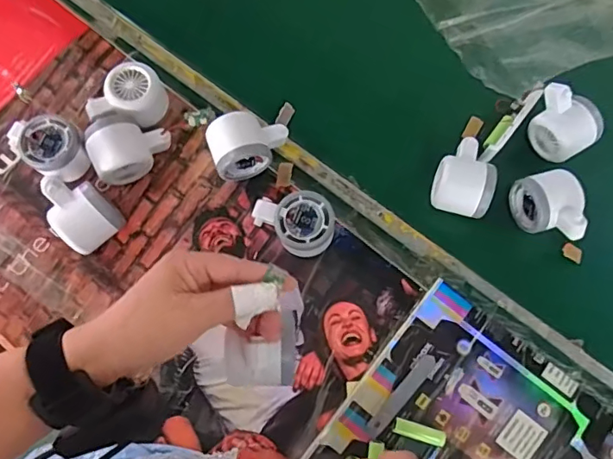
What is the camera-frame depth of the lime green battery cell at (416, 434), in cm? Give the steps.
Edges: (394, 424), (446, 441)
Actual span parallel to the image plane: about 5.2 cm
Span in pixels = sqrt((446 - 394)^2 + (441 - 424)^2) = 55 px
Focal length: about 530 px
Distance from the camera = focal length * actual span / span in pixels = 530 * 5.2 / 55 = 50.1 cm
